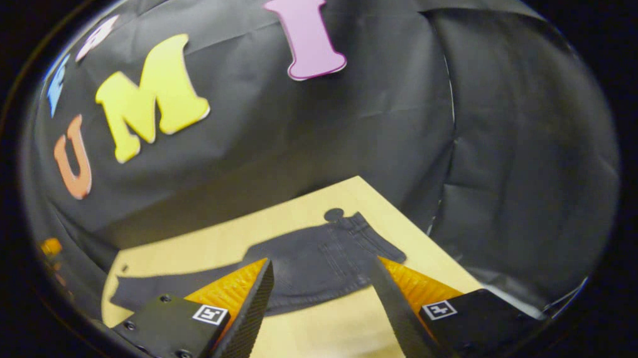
**Question:** Along the viewing direction, how far away is the dark grey jeans located at (317, 263) in m? Round it.
**Answer:** 0.37 m

**Question:** How far into the scene is the surface at (367, 193), counting from the camera in m? Round it.
**Answer:** 0.54 m

**Question:** Along the viewing direction, how far away is the surface at (274, 143) in m? Round it.
**Answer:** 0.50 m

